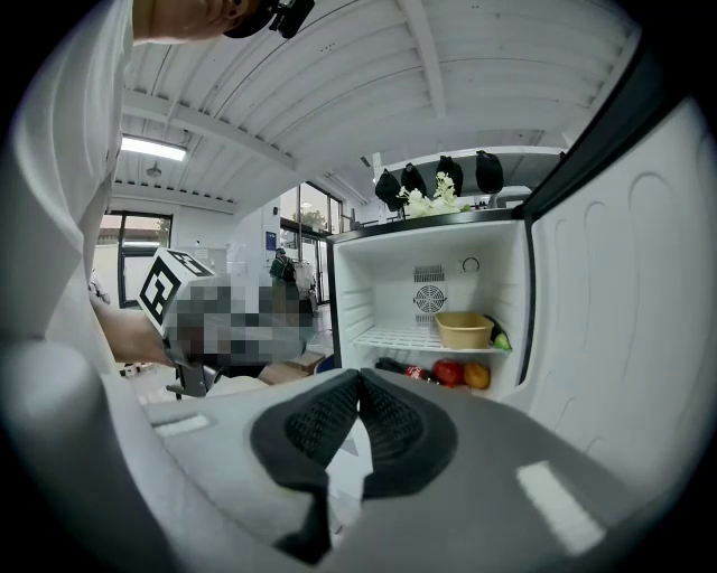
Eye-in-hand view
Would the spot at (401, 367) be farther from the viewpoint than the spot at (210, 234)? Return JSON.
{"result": false}
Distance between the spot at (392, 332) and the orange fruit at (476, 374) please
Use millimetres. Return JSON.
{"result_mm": 265}
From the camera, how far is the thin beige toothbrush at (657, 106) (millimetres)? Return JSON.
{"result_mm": null}
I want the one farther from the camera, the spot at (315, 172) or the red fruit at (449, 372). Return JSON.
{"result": "spot at (315, 172)"}
